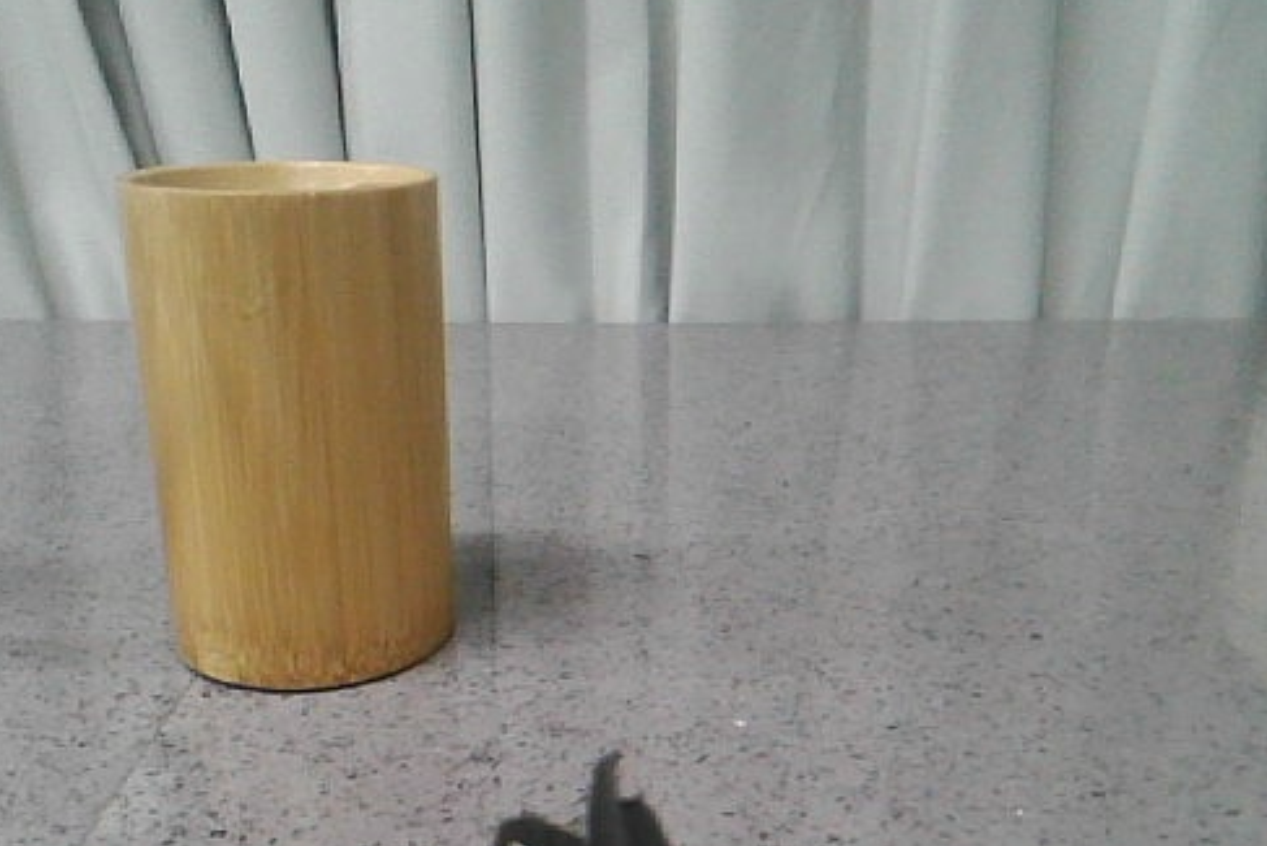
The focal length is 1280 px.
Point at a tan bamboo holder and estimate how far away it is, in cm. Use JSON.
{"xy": [284, 277], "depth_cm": 30.4}
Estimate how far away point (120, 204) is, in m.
0.32
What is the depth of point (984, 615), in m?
0.38
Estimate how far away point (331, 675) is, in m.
0.34
